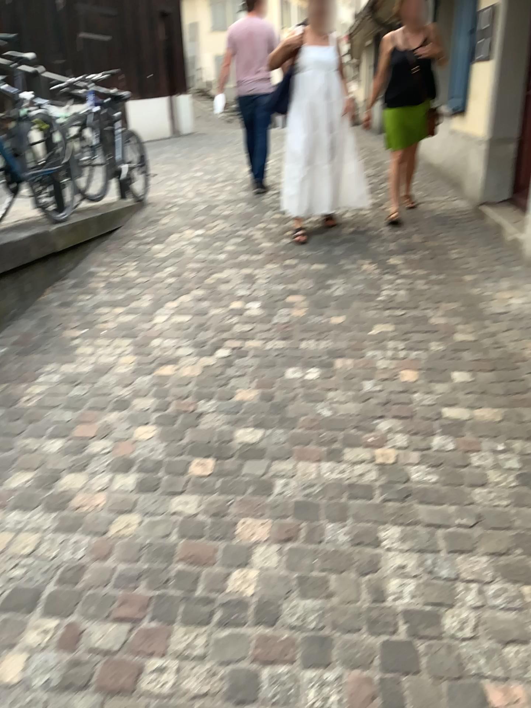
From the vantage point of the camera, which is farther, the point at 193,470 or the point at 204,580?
the point at 193,470

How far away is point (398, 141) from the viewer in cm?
472

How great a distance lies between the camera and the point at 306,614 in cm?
159

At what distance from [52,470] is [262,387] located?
0.94m

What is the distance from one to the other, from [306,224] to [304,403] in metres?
2.45

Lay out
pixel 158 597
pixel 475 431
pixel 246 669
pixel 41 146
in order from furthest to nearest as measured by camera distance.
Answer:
pixel 41 146 → pixel 475 431 → pixel 158 597 → pixel 246 669

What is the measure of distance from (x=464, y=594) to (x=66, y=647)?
1.07m

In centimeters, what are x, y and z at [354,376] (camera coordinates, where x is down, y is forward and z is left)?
(11, 268, -40)

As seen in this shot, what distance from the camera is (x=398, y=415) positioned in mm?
2400

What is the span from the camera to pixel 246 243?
452 centimetres

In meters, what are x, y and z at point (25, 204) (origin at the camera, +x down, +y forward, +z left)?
(-1.03, 4.12, 1.69)

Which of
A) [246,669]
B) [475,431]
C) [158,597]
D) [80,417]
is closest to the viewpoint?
[246,669]

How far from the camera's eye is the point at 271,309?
3.38 m

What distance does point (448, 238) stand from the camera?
14.5 ft

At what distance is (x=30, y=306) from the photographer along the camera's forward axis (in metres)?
3.56

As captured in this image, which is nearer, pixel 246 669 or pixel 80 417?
pixel 246 669

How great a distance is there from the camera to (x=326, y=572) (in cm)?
172

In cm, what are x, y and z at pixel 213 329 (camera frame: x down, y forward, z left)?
(-12, 319, 29)

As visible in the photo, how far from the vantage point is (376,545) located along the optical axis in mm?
1802

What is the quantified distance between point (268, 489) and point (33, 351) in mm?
1642

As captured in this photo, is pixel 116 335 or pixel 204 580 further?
pixel 116 335

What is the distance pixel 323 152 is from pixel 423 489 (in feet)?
10.3

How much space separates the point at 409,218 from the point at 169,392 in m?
3.02
